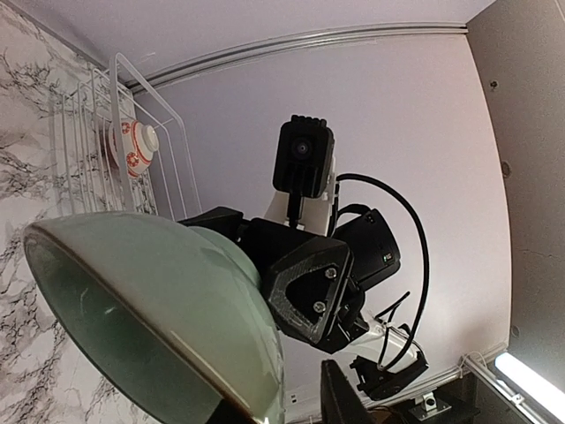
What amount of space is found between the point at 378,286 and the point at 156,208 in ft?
1.89

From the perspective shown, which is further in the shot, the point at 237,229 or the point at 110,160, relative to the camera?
the point at 110,160

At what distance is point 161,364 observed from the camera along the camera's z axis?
0.11 m

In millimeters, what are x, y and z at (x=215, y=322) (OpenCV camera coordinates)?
(-16, 24, 63)

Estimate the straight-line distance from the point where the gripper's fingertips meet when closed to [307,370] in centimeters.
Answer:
73.1

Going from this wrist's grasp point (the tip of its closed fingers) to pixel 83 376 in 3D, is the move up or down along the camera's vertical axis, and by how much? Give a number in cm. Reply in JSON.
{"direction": "down", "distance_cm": 12.7}

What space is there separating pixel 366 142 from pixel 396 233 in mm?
239

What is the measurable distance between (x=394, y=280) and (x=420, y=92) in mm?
501

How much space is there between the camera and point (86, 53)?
0.40m

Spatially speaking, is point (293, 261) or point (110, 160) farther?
point (110, 160)

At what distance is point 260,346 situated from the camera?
2.89 inches

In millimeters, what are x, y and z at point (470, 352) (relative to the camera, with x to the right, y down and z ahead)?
(588, 433, 773)

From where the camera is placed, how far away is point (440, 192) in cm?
71.5

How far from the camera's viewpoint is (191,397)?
0.10 metres

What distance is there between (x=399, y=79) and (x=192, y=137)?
21.38 inches

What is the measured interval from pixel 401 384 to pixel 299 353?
1.176 feet

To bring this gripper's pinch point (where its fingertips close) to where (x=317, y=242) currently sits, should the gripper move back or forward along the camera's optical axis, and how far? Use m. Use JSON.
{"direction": "forward", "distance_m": 0.074}

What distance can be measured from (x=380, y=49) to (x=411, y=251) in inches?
21.08

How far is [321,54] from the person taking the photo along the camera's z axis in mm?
666

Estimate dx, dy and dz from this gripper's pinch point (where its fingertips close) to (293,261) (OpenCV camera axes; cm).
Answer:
(0.2, -3.4, 4.1)

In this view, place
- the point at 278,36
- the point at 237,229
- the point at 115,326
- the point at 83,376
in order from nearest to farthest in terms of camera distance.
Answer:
the point at 115,326 < the point at 237,229 < the point at 83,376 < the point at 278,36

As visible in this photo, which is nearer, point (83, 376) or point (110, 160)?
point (83, 376)

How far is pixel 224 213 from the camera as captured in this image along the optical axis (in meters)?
0.19

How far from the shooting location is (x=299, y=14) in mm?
538

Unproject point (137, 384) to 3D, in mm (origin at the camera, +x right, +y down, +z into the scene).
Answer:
(-67, 74, 106)

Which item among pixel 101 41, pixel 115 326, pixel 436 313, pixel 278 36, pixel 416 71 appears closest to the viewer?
pixel 115 326

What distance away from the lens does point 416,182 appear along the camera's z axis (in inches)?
27.91
